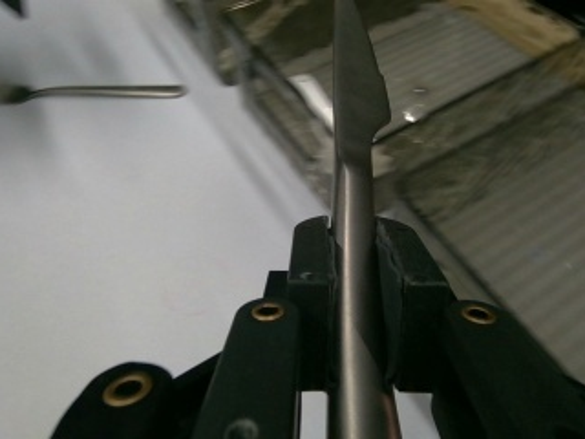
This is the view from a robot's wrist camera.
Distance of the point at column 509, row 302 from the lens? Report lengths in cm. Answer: 22.1 centimeters
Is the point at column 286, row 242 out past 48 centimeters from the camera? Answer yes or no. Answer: no
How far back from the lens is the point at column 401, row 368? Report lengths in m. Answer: 0.071 meters
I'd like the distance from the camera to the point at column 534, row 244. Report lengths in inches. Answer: 9.4 inches
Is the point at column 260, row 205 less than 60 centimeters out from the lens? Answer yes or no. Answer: yes
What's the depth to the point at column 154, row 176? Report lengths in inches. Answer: 11.4 inches
